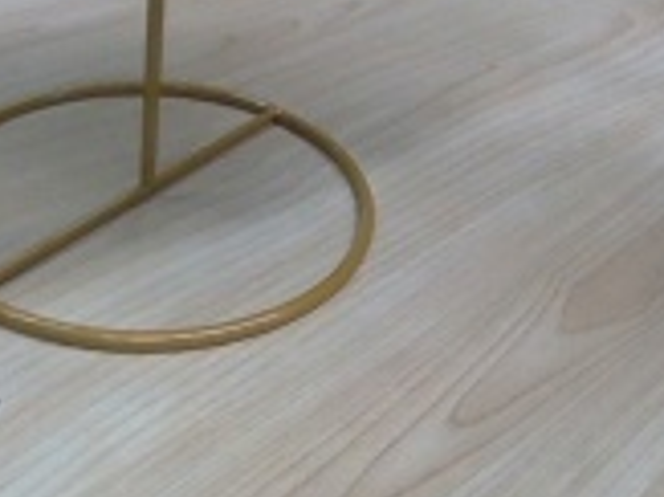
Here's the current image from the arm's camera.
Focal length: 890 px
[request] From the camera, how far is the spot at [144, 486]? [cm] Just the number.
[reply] 21.8
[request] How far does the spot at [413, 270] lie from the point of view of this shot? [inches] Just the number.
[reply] 11.8
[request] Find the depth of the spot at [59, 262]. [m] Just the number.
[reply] 0.278
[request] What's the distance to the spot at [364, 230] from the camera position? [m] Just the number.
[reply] 0.309
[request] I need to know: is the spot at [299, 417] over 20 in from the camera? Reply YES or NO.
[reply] NO.
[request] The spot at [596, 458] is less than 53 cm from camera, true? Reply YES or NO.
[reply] YES.
